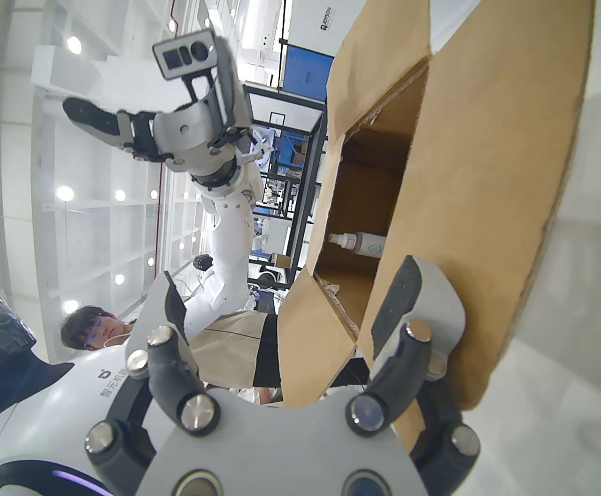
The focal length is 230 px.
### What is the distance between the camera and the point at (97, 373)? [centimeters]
38.1 cm

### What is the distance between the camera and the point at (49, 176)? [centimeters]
287.4 cm

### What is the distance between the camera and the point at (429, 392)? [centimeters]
7.2 cm

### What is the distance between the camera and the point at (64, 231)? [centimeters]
321.2 cm

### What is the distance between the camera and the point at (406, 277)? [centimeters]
9.0 cm

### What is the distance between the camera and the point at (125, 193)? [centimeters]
424.0 cm

